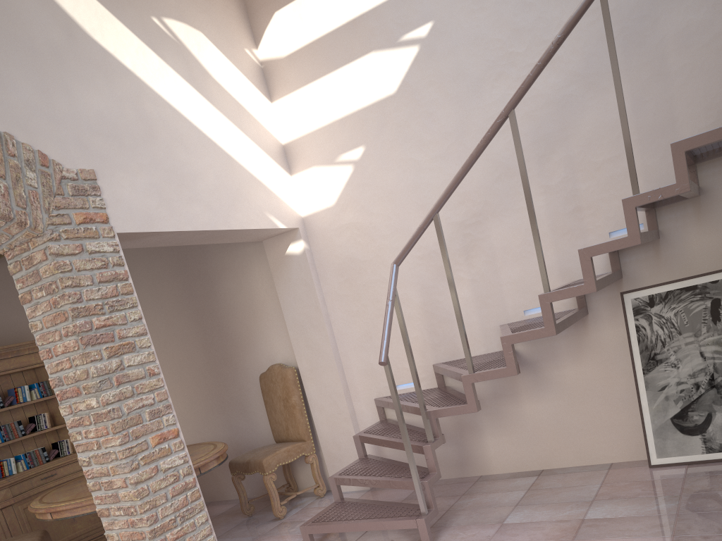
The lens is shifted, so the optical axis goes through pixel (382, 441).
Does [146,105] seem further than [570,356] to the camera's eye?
No

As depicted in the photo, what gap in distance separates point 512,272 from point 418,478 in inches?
67.4

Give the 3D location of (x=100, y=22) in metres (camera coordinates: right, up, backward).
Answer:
(-1.62, 2.41, -3.67)

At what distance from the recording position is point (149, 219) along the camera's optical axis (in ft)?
12.5

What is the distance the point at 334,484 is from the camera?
462cm

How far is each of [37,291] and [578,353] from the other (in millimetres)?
3370

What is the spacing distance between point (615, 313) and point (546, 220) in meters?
0.78

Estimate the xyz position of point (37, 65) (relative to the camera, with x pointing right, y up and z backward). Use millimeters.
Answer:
(-1781, 1943, -3300)

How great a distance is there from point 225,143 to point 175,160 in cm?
55

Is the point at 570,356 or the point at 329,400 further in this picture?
the point at 329,400

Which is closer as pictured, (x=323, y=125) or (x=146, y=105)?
(x=146, y=105)

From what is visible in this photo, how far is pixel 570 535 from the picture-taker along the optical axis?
3.55m

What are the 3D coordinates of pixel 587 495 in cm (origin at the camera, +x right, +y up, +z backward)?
(131, -35, -407)

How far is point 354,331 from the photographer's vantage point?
5238mm

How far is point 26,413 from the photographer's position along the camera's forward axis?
5.95 m

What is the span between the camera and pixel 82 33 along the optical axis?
3561 mm

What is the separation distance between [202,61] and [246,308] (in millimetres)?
1933

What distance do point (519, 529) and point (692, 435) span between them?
4.35ft

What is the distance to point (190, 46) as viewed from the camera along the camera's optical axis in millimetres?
4279

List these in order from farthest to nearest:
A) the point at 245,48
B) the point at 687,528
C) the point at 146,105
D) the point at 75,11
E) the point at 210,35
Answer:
the point at 245,48, the point at 210,35, the point at 146,105, the point at 75,11, the point at 687,528

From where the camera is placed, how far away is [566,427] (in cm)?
465

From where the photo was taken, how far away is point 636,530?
3397mm

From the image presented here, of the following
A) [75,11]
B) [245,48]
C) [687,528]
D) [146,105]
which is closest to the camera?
[687,528]
